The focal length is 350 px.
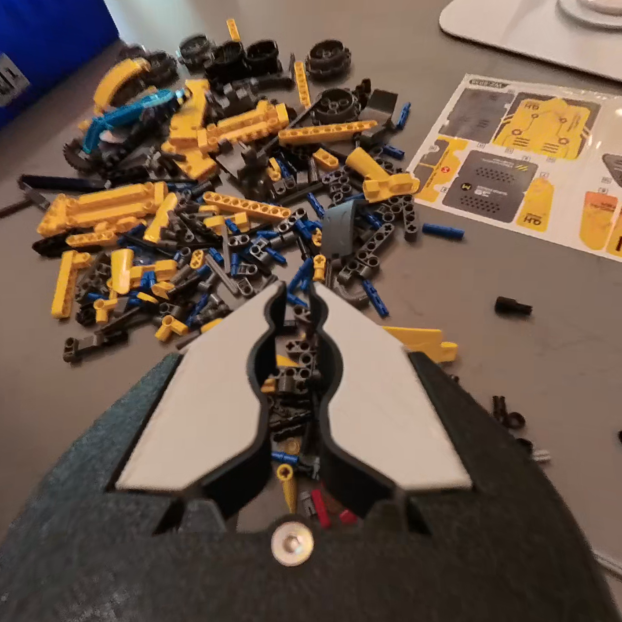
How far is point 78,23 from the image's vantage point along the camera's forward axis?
1.219 feet

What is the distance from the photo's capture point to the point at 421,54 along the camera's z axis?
0.987 feet

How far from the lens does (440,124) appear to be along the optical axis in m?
0.261

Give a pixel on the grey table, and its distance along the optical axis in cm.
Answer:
(542, 378), 17.3 cm

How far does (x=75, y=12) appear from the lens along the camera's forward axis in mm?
365

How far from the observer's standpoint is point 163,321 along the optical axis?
21.6cm

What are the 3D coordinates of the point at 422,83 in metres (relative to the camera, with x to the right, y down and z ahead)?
(0.086, -0.177, 0.285)

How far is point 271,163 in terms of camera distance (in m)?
0.265

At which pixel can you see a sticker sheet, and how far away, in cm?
[565,163], 22.7 cm

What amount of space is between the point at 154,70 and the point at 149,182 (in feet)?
0.487

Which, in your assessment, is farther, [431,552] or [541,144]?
[541,144]

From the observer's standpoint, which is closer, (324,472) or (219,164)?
(324,472)

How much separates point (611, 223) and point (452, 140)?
0.110 meters

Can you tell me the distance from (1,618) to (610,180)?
301mm

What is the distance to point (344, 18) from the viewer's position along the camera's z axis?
345 millimetres

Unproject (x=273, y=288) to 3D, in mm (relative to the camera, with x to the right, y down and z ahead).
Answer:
(-14, -8, 128)

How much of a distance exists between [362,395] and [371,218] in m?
0.166

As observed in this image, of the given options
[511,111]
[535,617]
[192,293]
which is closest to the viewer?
[535,617]

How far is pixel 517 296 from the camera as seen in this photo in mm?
193
